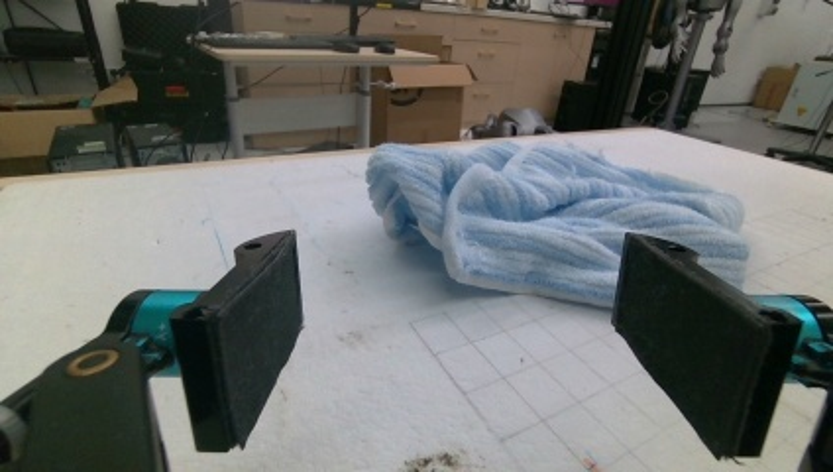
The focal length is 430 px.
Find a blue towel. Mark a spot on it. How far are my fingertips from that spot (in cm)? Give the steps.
Where the fingertips would meet: pixel (453, 264), depth: about 11.4 cm
Blue towel: pixel (527, 211), depth: about 25.0 cm
Forward = object depth - fingertip depth = 25.0 - 11.4 = 13.6 cm
Right of the fingertips: about 5.5 cm
Down from the fingertips: about -2.2 cm
Distance = sqrt(forward^2 + right^2 + down^2) = sqrt(13.6^2 + 5.5^2 + (-2.2)^2) = 14.8 cm
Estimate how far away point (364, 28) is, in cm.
243.3
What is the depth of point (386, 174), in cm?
23.1
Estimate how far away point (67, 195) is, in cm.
30.8
